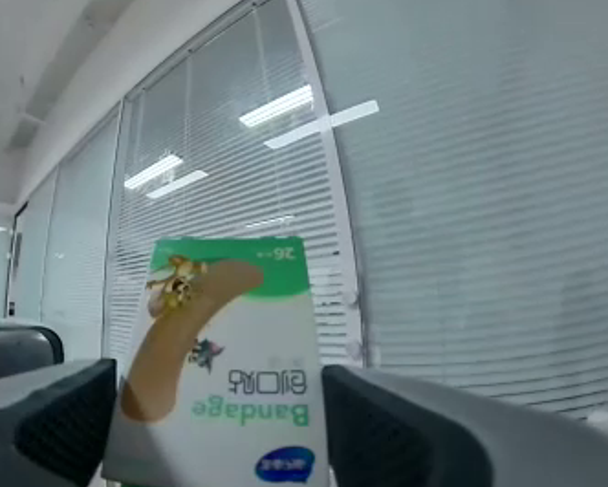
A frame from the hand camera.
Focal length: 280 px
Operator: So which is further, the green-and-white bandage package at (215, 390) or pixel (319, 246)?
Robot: Pixel (319, 246)
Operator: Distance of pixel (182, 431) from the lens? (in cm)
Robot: 7.1 centimeters
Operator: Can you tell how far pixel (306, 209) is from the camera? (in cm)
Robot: 71.6 centimeters
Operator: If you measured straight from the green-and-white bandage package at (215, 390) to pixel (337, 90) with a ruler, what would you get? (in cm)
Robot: 80.2 centimeters
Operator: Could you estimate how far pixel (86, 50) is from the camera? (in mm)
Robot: 1750 millimeters
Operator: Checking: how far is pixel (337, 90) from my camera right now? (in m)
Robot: 0.724 meters
